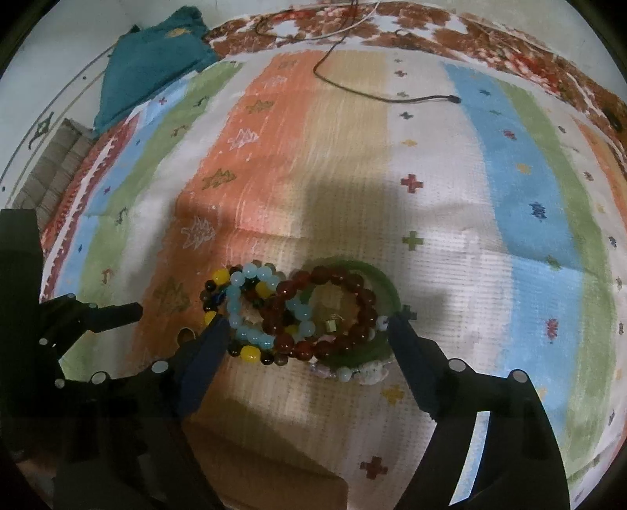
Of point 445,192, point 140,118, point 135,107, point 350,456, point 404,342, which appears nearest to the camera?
point 404,342

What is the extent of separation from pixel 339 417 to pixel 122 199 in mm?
371

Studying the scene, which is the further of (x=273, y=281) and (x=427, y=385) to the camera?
(x=273, y=281)

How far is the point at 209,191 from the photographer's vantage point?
0.227 m

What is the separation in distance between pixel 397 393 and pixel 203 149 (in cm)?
32.5

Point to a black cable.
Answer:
(379, 99)

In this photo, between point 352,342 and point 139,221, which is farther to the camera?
point 139,221

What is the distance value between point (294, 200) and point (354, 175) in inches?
2.26

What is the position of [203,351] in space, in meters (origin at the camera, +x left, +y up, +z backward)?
(0.045, -0.039, -0.088)

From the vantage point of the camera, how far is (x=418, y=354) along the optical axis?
8.1cm

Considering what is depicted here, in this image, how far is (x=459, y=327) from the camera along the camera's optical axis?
0.467 ft

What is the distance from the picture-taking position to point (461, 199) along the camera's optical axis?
17.8 cm

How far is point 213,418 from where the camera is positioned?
0.145 m

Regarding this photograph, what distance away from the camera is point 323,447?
0.128m

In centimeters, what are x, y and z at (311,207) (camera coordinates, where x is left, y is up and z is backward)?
(0.1, 4.1, -20.1)

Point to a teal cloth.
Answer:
(153, 59)

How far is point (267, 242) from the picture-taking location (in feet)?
0.644

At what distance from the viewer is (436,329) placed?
0.480 ft

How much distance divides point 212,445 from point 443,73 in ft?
1.821

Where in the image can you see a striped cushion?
(51, 172)
